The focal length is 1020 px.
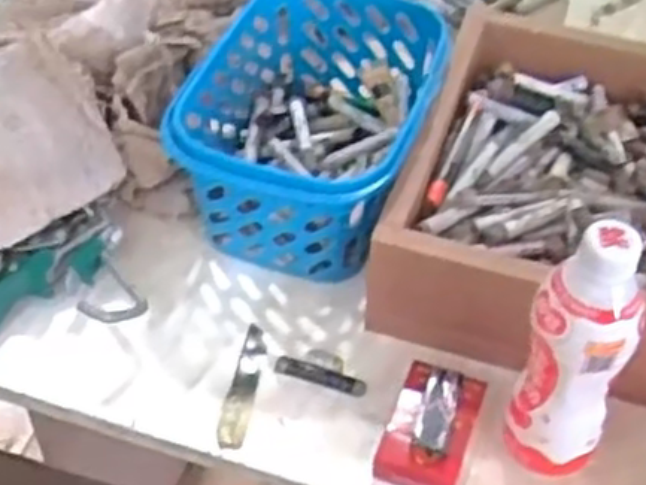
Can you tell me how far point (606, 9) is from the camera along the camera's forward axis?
1.03 metres

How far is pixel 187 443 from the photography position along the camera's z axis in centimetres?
69.8

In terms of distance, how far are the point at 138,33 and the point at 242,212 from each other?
7.17 inches

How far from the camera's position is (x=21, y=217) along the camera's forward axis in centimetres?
75.7

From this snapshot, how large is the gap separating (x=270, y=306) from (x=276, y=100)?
196 millimetres

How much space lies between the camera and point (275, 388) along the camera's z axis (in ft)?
2.39

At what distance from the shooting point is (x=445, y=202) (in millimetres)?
757

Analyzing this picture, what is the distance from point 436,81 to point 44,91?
0.29 metres

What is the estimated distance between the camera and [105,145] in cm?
76.7

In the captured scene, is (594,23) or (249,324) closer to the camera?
(249,324)

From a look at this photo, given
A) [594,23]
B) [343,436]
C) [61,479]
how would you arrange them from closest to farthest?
[343,436], [61,479], [594,23]

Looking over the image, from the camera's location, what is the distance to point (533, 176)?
0.80 meters

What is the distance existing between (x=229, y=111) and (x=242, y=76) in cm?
3.0

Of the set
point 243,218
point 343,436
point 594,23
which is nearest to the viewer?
point 343,436

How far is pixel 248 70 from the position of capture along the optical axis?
2.776 feet

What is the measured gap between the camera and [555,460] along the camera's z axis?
0.66 metres

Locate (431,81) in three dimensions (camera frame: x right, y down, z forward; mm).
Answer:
(82, -122, 768)

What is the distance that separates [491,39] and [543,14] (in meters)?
0.16

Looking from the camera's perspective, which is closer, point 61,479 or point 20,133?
point 20,133

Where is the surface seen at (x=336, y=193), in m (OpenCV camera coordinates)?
(0.010, -0.035, 0.722)

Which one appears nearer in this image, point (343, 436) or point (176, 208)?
point (343, 436)

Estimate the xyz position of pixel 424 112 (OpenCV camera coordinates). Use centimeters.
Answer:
(7.5, -9.6, 75.2)

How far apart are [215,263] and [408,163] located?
17.8 centimetres
